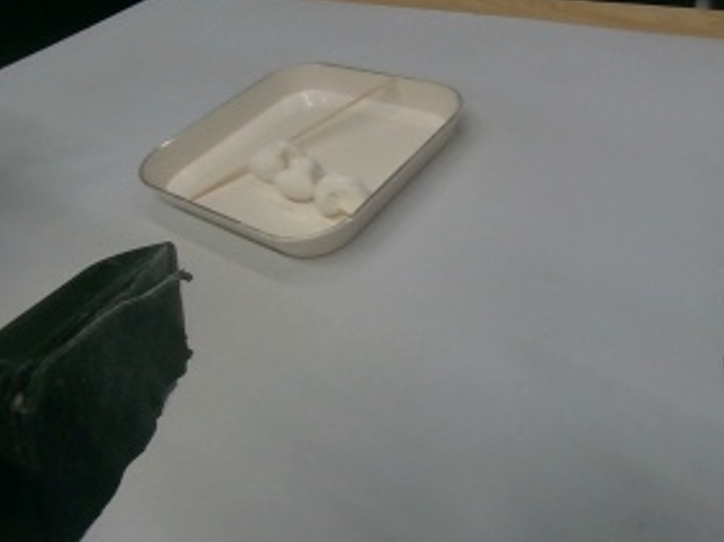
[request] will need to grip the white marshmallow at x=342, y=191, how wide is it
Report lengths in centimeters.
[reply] 2.3 cm
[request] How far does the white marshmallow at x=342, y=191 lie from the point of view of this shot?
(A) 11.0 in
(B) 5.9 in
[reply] A
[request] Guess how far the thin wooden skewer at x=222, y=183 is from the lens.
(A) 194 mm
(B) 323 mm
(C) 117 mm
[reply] B
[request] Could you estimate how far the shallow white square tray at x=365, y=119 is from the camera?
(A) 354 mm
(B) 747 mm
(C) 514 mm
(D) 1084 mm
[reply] A
